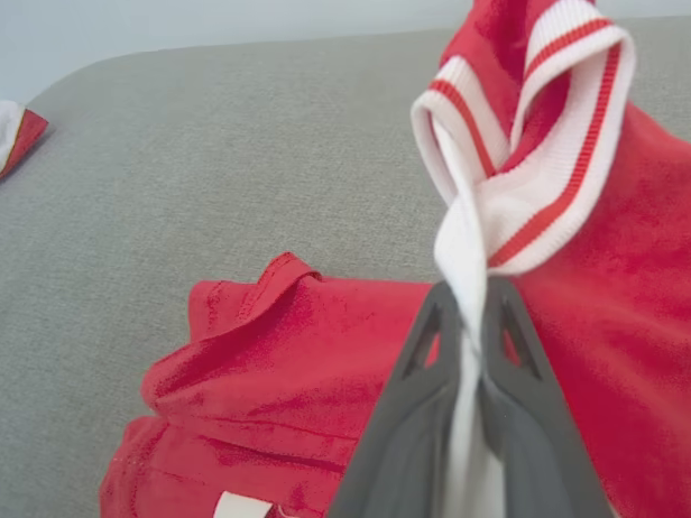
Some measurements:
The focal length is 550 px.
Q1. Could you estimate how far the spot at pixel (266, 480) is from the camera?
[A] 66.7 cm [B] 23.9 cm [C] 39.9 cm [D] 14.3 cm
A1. B

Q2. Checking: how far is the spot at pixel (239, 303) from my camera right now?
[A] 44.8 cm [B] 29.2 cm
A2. B

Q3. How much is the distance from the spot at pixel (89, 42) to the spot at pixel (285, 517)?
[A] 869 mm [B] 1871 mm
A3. A

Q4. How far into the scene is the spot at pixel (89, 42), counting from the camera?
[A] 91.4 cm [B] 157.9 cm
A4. A

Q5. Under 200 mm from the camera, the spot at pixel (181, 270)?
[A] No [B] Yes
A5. A

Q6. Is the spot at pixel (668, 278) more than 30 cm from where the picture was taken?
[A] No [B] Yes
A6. A

